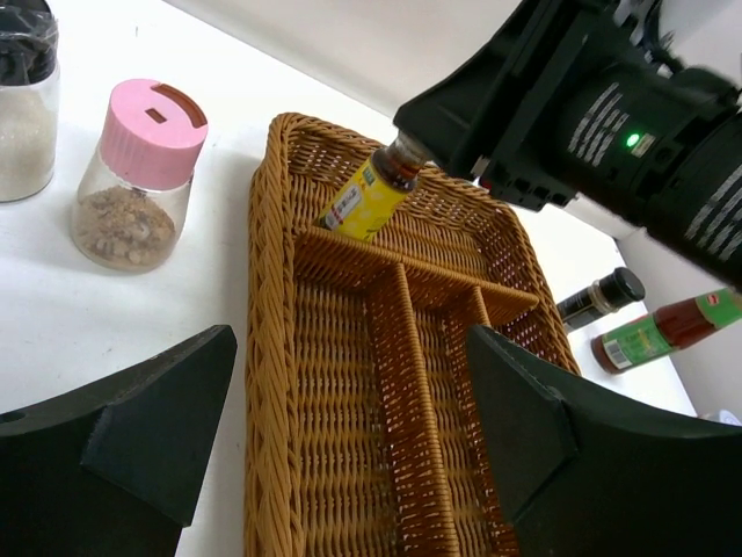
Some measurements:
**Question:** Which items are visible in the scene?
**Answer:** Wicker basket, jars, bottles, robotic gripper

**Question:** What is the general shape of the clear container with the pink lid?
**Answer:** Roughly cylindrical

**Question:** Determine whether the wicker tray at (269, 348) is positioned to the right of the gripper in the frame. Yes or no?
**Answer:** no

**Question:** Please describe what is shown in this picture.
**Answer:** A black robotic gripper holds a small bottle with a yellow label at a divided wicker basket on a white surface, with other jars and bottles standing or lying nearby.

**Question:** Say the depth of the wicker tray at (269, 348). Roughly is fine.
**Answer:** 243 millimeters

